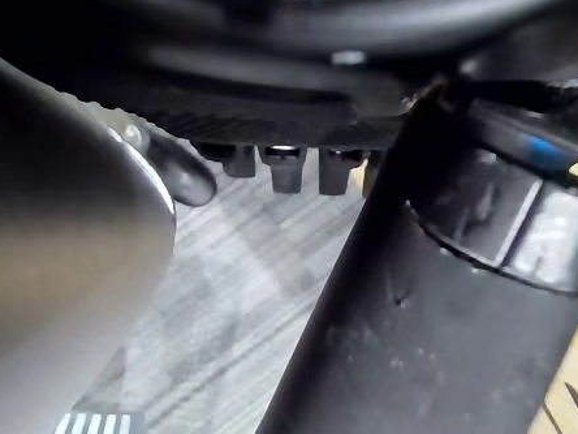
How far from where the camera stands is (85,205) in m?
0.099

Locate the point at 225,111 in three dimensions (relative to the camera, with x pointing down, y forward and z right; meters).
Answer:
(-0.015, 0.060, -0.009)

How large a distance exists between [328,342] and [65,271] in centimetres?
6.8

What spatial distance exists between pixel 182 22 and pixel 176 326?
2.189 feet

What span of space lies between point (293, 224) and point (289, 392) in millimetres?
587

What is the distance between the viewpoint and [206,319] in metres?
0.660

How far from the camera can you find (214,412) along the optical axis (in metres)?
0.690

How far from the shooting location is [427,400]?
4.7 centimetres

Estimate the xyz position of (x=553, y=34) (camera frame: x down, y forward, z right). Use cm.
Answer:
(-2.0, 4.1, 2.9)

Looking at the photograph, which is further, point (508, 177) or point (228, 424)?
point (228, 424)

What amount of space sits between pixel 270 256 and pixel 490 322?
0.609 m

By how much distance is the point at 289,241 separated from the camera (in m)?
0.648

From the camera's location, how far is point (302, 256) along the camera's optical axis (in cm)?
65.4

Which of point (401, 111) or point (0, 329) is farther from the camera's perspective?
point (0, 329)

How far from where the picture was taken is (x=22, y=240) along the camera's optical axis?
0.081 meters

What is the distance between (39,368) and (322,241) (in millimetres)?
574

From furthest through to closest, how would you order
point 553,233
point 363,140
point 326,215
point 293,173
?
point 326,215 > point 293,173 > point 363,140 > point 553,233

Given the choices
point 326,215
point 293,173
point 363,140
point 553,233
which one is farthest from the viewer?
point 326,215

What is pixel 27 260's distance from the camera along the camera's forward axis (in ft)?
0.268

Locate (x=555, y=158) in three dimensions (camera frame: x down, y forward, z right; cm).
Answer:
(-0.7, 4.5, 3.3)

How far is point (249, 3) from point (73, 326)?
8.7 centimetres

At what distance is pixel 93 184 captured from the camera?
0.104m

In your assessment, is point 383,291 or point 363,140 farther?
point 363,140
